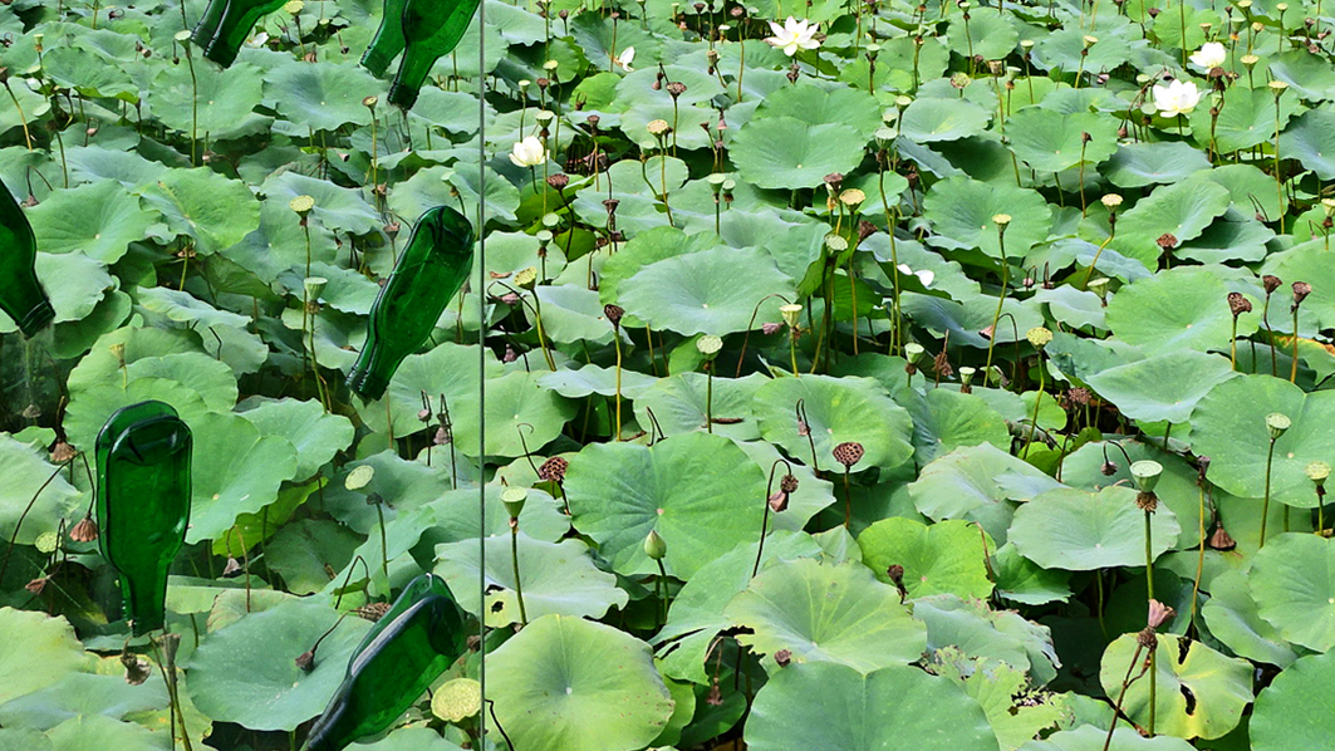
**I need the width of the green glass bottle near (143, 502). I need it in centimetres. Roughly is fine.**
10 centimetres.

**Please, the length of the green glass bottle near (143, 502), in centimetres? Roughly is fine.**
25 centimetres.

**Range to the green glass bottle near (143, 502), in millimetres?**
2366 millimetres.

